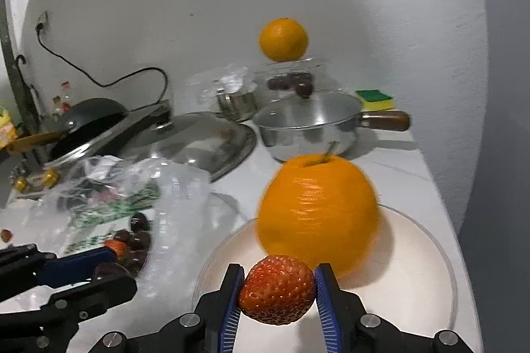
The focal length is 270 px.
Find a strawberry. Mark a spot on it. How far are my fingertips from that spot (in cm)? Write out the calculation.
Where the fingertips would meet: at (280, 274), depth: about 12.9 cm
Strawberry: at (278, 291), depth: about 10.1 cm
Forward = object depth - fingertip depth = 10.1 - 12.9 = -2.8 cm
Right of the fingertips: about -0.1 cm
Down from the fingertips: about -0.1 cm
Distance = sqrt(forward^2 + right^2 + down^2) = sqrt((-2.8)^2 + (-0.1)^2 + (-0.1)^2) = 2.8 cm
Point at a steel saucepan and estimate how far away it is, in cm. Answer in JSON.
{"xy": [300, 132], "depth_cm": 32.7}
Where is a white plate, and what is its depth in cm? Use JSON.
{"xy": [405, 281], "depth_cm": 18.2}
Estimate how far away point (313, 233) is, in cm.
15.6
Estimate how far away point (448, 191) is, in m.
0.672
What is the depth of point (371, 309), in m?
0.173
